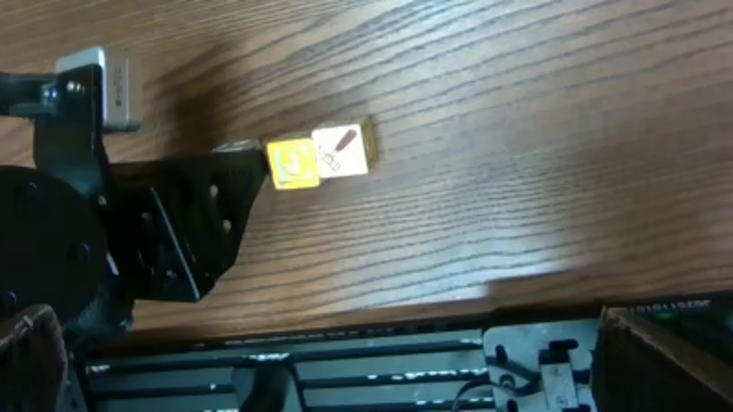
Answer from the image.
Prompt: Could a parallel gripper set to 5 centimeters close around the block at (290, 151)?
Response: Yes

